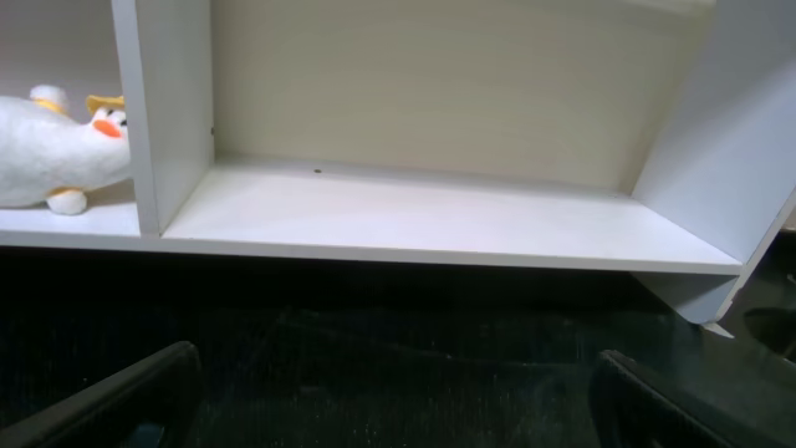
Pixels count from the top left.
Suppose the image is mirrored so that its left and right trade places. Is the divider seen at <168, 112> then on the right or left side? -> Right.
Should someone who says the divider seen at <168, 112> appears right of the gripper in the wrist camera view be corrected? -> Yes.
